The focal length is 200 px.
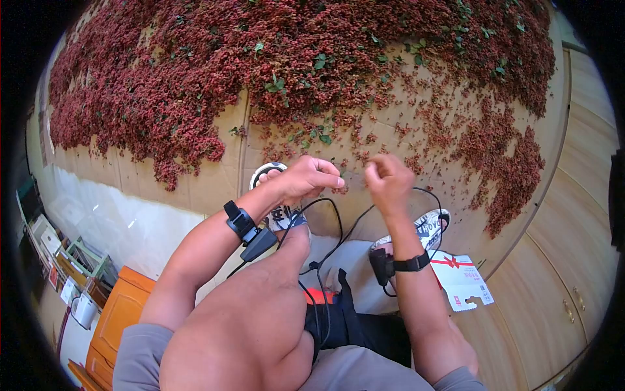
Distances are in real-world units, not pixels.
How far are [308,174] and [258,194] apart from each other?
90mm

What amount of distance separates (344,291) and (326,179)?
0.303 m

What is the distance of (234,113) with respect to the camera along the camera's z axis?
14.80 inches

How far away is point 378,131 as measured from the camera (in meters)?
0.424

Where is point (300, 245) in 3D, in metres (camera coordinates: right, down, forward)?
(-0.041, 0.096, 0.430)

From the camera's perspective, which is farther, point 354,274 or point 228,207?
point 354,274

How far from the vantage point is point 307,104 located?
0.379 m

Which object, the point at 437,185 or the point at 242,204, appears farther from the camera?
the point at 437,185

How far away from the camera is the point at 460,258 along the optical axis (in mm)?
672

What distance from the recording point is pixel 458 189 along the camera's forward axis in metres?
0.518

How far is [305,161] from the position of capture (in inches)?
14.11

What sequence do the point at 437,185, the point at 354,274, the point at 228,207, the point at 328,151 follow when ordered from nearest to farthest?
the point at 228,207 → the point at 328,151 → the point at 437,185 → the point at 354,274

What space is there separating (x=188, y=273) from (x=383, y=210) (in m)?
0.336

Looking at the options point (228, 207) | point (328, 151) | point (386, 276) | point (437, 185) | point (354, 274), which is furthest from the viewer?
point (354, 274)

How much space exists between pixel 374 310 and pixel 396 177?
779mm

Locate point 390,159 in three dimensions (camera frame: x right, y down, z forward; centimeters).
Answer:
(12.6, -7.5, 33.8)

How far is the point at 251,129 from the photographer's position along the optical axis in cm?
40.0

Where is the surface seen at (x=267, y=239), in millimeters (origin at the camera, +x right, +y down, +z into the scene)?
(-86, 63, 323)

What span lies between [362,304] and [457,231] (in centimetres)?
51.1

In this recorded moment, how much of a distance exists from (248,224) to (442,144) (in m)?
0.486

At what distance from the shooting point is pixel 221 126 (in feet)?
1.288

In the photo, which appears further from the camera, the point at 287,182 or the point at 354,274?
the point at 354,274

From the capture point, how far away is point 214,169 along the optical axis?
442 mm
